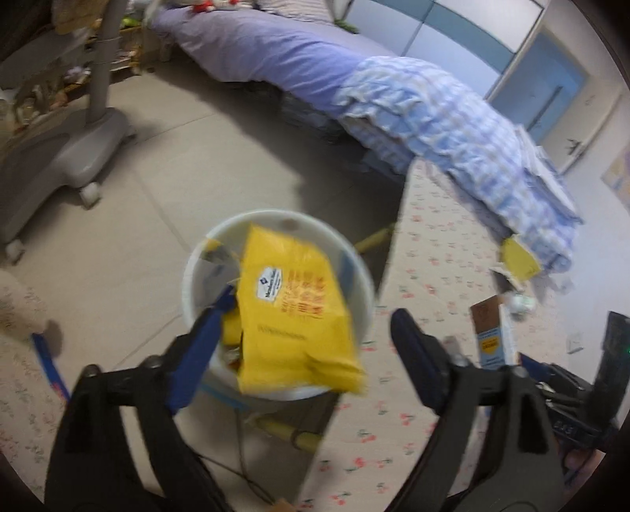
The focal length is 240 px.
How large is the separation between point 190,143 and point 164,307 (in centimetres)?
54.5

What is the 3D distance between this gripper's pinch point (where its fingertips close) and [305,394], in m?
0.10

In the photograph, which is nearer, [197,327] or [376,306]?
[197,327]

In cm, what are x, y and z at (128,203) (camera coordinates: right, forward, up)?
(-47.0, 51.4, 11.9)

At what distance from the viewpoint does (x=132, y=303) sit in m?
0.41

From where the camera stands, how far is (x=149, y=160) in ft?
1.98

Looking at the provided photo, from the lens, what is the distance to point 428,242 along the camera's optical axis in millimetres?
310

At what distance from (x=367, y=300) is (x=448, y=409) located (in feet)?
0.63

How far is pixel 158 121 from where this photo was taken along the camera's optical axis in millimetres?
703

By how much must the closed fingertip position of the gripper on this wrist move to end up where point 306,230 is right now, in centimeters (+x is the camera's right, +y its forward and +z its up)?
(0.1, 13.9, 5.5)

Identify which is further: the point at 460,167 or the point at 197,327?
the point at 460,167

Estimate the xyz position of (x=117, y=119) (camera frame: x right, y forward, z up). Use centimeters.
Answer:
(-59.3, 51.0, 40.5)

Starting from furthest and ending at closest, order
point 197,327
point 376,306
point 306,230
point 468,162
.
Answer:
point 468,162 > point 306,230 > point 376,306 > point 197,327

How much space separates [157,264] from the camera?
473mm

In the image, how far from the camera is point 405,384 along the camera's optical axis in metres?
0.19

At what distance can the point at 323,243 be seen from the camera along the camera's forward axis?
0.27 meters

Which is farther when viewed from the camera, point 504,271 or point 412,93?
point 412,93

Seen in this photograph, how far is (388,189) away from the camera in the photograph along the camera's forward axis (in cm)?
88.9

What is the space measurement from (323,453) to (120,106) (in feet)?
4.16

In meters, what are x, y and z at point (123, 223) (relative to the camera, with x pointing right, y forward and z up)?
(-0.459, 0.482, 0.061)

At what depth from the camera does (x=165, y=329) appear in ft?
1.35

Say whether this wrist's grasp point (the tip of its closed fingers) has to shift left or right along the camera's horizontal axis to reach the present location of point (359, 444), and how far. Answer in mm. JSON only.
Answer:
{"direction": "right", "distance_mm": 46}

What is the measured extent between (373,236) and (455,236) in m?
0.24

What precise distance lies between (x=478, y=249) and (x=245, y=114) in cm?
92.5

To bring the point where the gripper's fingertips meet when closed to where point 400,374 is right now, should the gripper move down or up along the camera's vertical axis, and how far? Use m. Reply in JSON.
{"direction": "down", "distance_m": 0.087}

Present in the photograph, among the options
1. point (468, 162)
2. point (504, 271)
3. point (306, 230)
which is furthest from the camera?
point (468, 162)

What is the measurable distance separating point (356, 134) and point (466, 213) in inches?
13.15
